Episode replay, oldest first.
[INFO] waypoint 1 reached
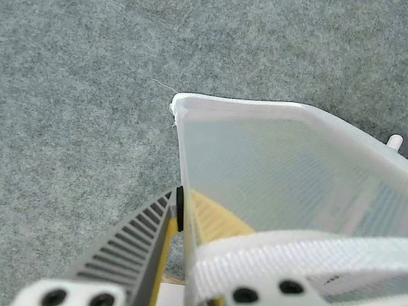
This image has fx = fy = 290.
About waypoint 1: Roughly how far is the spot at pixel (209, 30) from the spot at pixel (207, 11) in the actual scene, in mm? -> 16 mm
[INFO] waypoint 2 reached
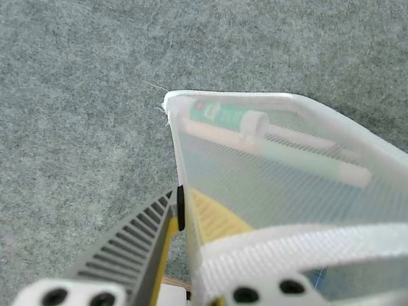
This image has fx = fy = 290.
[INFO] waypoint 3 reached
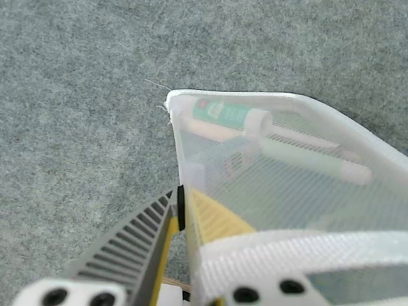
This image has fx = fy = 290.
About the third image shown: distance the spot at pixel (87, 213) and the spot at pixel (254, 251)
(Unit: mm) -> 203 mm
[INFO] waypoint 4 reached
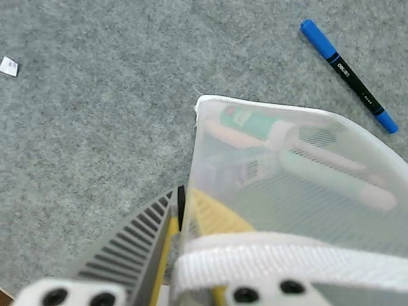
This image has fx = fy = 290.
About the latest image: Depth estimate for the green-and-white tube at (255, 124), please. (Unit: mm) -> 205 mm
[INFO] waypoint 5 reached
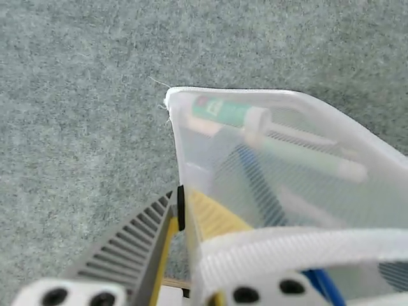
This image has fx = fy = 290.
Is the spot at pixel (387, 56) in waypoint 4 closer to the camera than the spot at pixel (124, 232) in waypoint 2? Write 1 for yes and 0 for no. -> 0
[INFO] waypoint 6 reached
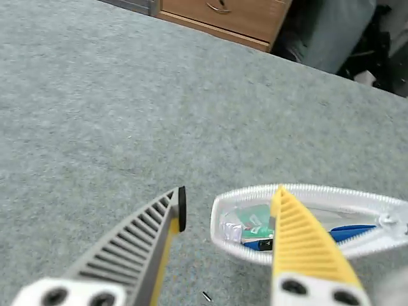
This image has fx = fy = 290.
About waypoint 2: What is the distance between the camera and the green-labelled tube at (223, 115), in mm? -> 243 mm
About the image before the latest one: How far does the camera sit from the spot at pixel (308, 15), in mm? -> 264 mm
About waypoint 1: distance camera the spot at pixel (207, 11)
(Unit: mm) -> 248 mm
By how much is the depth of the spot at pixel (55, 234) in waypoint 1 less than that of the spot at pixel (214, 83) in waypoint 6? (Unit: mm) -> 217 mm
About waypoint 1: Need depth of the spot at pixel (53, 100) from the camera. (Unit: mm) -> 244 mm
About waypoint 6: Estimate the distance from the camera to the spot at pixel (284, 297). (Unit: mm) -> 74 mm
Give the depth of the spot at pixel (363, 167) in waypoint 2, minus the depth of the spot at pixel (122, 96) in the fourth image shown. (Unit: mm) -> -37 mm
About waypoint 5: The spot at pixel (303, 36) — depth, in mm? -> 265 mm
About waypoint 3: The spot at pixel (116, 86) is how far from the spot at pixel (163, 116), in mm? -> 46 mm
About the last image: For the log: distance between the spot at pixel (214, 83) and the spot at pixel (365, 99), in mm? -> 269 mm
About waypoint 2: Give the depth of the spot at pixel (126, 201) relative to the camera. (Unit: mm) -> 253 mm
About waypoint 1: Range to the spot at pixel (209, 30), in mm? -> 249 mm
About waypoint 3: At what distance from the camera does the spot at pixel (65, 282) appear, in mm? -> 71 mm
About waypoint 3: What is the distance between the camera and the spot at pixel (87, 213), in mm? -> 250 mm
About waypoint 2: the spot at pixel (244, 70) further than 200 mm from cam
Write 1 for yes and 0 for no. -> 1
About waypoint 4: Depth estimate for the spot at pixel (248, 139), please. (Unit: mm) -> 198 mm
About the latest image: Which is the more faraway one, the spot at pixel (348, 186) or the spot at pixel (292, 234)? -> The spot at pixel (348, 186)
